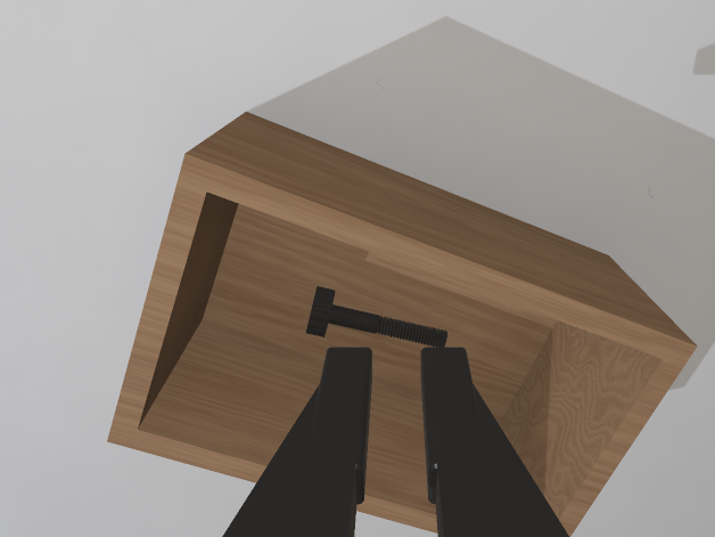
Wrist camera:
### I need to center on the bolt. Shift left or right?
Left

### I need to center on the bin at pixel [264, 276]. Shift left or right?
Left

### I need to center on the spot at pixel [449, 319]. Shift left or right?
Right

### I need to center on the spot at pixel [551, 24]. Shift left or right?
Right

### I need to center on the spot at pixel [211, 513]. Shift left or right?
Left

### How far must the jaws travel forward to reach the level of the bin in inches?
4.6 inches

